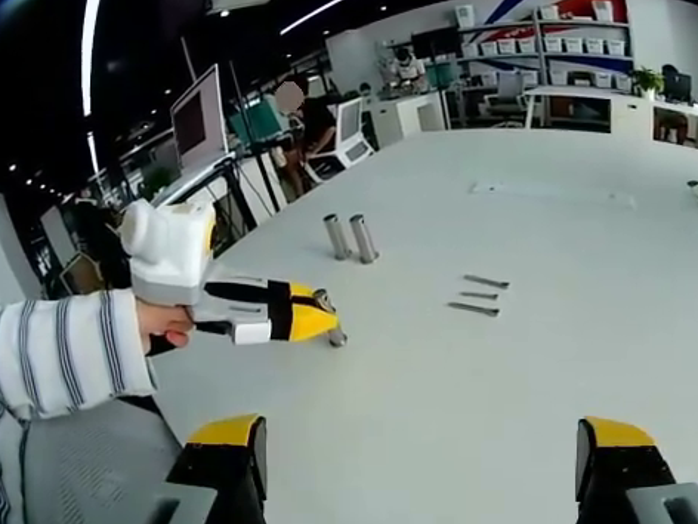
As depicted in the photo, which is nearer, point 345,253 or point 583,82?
point 345,253

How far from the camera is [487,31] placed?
3.714 meters

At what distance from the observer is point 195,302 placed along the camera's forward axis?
214mm

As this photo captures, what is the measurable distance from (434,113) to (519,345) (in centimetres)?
389.2

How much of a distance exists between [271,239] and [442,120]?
360.6 cm

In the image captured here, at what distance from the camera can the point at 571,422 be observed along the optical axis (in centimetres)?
15.5

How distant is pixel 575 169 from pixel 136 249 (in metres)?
0.707

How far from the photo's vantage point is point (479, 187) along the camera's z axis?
534mm

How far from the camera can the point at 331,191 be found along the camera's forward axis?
2.513ft

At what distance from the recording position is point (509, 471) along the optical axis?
148mm

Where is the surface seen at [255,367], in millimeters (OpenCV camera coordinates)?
(-106, 112, 318)

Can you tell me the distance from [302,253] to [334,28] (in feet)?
20.828

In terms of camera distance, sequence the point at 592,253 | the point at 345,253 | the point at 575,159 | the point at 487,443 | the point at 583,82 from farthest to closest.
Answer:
the point at 583,82 → the point at 575,159 → the point at 345,253 → the point at 592,253 → the point at 487,443

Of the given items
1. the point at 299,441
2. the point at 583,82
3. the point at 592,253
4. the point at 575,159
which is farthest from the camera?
the point at 583,82

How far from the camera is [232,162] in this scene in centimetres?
70.1

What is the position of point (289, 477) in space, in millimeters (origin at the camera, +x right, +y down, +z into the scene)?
(-54, 163, 199)

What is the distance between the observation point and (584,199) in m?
0.392

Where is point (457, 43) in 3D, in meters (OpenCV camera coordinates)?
(1.177, -2.731, 3.013)

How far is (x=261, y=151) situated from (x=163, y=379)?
180.7 cm

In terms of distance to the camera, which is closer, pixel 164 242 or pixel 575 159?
pixel 164 242

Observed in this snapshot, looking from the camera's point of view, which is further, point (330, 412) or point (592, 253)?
point (592, 253)

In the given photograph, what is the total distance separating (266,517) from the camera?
172 millimetres

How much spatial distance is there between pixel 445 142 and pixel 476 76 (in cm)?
459.8
